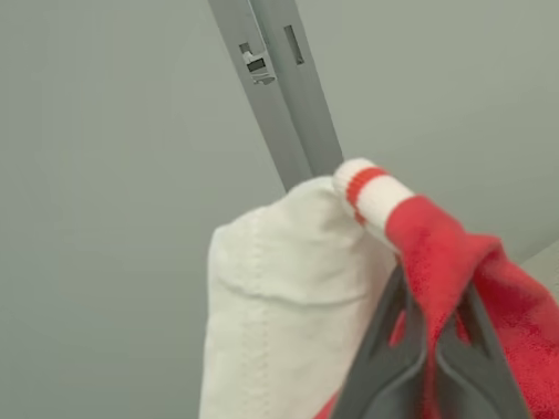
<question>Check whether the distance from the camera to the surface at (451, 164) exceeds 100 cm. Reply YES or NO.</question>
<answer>NO</answer>
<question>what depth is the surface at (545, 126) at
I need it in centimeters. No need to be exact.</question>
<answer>62 cm</answer>
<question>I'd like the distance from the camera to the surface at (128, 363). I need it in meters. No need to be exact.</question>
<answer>0.50 m</answer>
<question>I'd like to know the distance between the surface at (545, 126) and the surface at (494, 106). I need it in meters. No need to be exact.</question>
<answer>0.09 m</answer>
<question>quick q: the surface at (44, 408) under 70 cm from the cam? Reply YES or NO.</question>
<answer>YES</answer>
